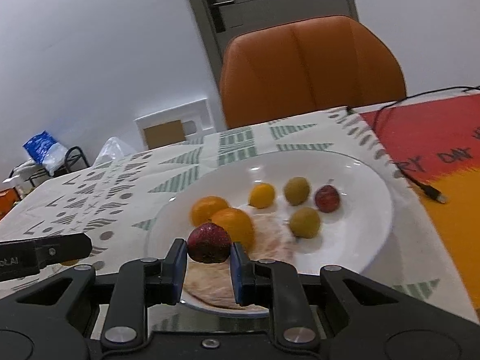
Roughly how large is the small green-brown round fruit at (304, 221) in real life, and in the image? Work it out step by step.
Actual size ≈ 2.5 cm
Endpoints: (304, 207), (304, 238)
Size in the image = 238 - 207 = 31 px
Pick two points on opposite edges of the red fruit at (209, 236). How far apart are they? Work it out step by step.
Actual size ≈ 1.9 cm
Endpoints: (209, 222), (209, 263)
Size in the image = 263 - 222 = 41 px
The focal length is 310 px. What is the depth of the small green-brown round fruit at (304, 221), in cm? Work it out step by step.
Distance from the camera = focal length · actual size / size in the image = 310 · 2.5 / 31 = 25.0 cm
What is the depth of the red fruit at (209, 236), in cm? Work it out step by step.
Distance from the camera = focal length · actual size / size in the image = 310 · 1.9 / 41 = 14.4 cm
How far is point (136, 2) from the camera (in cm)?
149.0
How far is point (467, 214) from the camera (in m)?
0.20
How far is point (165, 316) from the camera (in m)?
0.22
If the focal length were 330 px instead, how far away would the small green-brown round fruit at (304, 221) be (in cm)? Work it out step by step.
Distance from the camera = focal length · actual size / size in the image = 330 · 2.5 / 31 = 26.6 cm
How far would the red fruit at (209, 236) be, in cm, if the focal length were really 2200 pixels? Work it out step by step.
Distance from the camera = focal length · actual size / size in the image = 2200 · 1.9 / 41 = 102.0 cm
